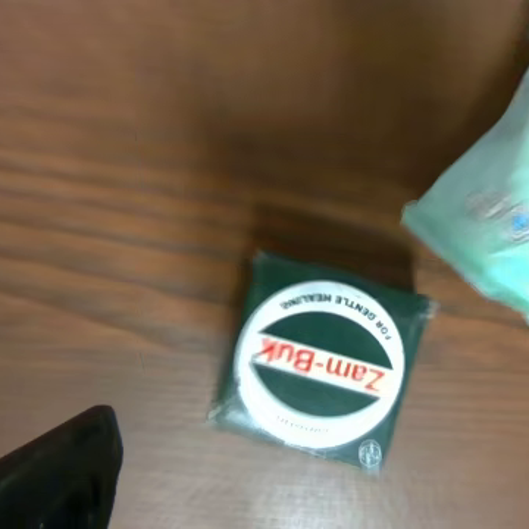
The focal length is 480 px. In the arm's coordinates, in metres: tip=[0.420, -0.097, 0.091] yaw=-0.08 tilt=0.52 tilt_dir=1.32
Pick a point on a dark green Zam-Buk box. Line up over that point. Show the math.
Dark green Zam-Buk box: pixel (312, 391)
Going straight down, the gripper lands at: (304, 376)
Error right in the image ~ 0.002 m
Error up in the image ~ -0.005 m
Image right, in the arm's axes = (cos(yaw), sin(yaw)) = (cos(-0.08), sin(-0.08)) = (0.997, -0.080)
Image up, in the arm's axes = (-sin(yaw), cos(yaw)) = (0.080, 0.997)
Move = error right * image right + error up * image up = 0.002 * (0.997, -0.080) + (-0.005) * (0.080, 0.997) = (0.002, -0.005) m
New position = tip + move = (0.420, -0.097) + (0.002, -0.005) = (0.422, -0.102) m
Length of the move = sqrt(0.002**2 + (-0.005)**2) = 0.005 m
Lined up before the move (within 0.02 m)? 0.005 < 0.02, so yes
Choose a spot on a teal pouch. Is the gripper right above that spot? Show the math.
Teal pouch: pixel (526, 215)
Going straight down, the gripper lands at: (304, 376)
Error right in the image ~ 0.071 m
Error up in the image ~ 0.055 m
Image right, in the arm's axes = (cos(yaw), sin(yaw)) = (cos(-0.08), sin(-0.08)) = (0.997, -0.080)
Image up, in the arm's axes = (-sin(yaw), cos(yaw)) = (0.080, 0.997)
Move = error right * image right + error up * image up = 0.071 * (0.997, -0.080) + 0.055 * (0.080, 0.997) = (0.075, 0.049) m
New position = tip + move = (0.420, -0.097) + (0.075, 0.049) = (0.495, -0.048) m
Length of the move = sqrt(0.075**2 + 0.049**2) = 0.090 m
Lined up (within 0.02 m)? 0.090 >= 0.02, so no
